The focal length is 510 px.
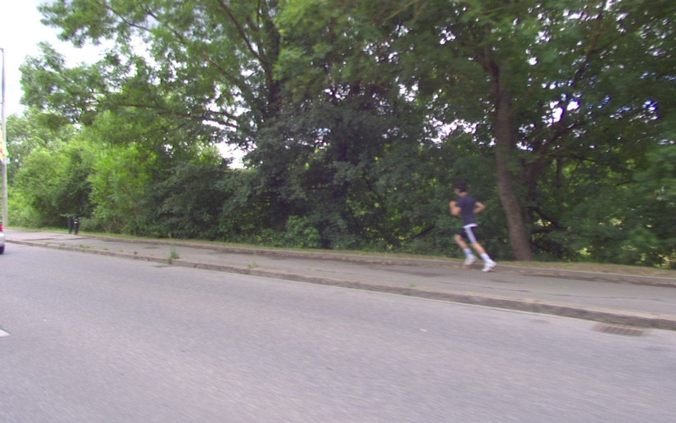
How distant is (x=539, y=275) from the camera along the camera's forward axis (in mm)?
8838

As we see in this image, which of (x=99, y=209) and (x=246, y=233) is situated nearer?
(x=246, y=233)

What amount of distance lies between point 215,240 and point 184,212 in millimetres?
1457

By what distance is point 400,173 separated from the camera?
13.5 m

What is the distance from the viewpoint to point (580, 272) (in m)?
8.79

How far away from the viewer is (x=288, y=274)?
32.8 ft

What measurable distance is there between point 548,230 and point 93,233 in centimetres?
1921

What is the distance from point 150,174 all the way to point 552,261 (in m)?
15.5

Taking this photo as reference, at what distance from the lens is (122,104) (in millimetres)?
17420

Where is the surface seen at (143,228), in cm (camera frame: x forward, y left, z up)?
(1987, 761, -62)

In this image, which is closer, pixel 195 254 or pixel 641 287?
pixel 641 287

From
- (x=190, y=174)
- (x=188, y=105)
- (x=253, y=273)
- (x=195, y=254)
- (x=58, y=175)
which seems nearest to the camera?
(x=253, y=273)

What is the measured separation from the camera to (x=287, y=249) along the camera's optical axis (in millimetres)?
13807

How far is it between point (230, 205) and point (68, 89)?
241 inches

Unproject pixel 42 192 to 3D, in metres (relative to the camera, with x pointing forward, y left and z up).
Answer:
(26.24, 15.35, 0.98)

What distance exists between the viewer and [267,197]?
1790cm

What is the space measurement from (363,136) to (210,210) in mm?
5950

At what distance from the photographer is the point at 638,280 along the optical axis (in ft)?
26.4

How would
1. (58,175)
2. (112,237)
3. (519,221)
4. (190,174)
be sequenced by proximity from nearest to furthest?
(519,221), (190,174), (112,237), (58,175)

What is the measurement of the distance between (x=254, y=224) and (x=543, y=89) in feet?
32.8

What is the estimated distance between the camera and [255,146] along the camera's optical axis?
17546 mm

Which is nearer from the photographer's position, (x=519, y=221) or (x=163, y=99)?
(x=519, y=221)

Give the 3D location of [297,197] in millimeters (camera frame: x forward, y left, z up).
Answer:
(14790, 1188, 396)
